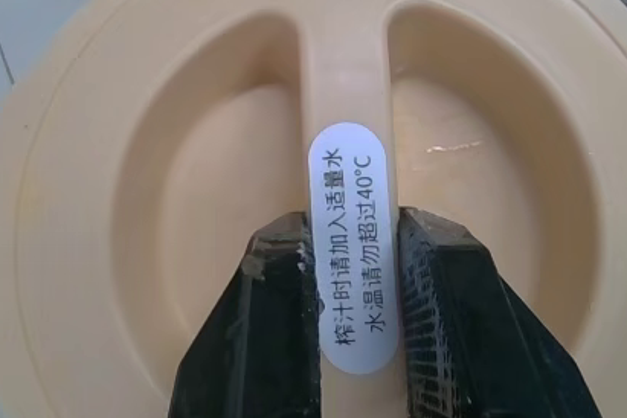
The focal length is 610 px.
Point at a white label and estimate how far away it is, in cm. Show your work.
Location: (348, 255)
Edge pixels: (344, 122), (362, 375)
Size in pixels = sqrt((362 - 344)^2 + (375 - 122)^2) = 254 px
Actual size: about 4.2 cm
Depth = focal length * actual size / size in pixels = 610 * 4.2 / 254 = 10.1 cm
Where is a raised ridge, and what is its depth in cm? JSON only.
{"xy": [345, 72], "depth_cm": 10.6}
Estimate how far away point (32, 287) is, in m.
0.10
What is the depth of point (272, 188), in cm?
11.7
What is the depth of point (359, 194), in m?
0.10
